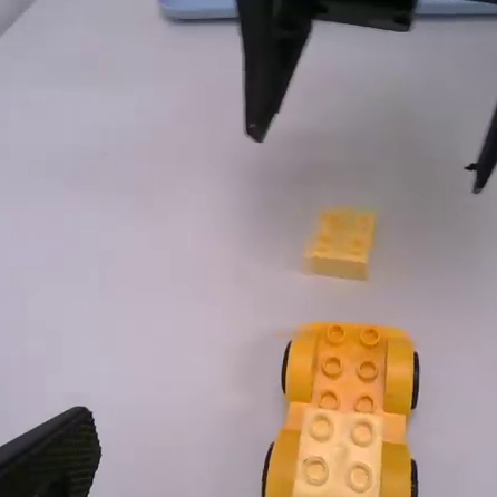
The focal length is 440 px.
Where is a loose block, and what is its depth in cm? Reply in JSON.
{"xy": [341, 242], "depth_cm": 24.9}
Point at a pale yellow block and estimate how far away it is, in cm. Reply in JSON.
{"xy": [337, 481], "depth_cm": 15.9}
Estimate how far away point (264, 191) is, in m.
0.29
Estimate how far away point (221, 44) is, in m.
0.41
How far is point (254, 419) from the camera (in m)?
0.21
